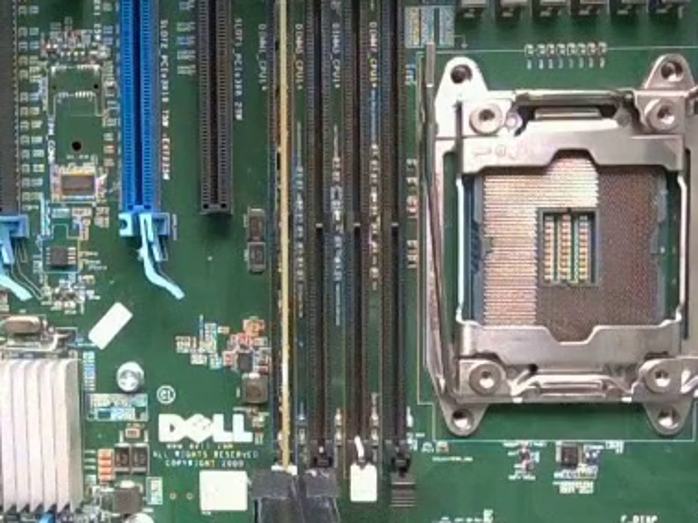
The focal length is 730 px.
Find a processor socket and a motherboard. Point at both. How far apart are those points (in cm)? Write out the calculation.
Processor socket: pixel (569, 204), depth ≈ 19.5 cm
Motherboard: pixel (307, 154), depth ≈ 19.9 cm
Difference in the image plane ≈ 7.2 cm
Depth difference = 19.9 - 19.5 = 0.4 cm
Total distance = √(difference in the image plane² + depth difference²) = √(7.2² + 0.4²) = 7.2 cm
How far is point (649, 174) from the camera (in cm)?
19.3
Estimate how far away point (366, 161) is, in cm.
19.8
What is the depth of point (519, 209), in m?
0.196
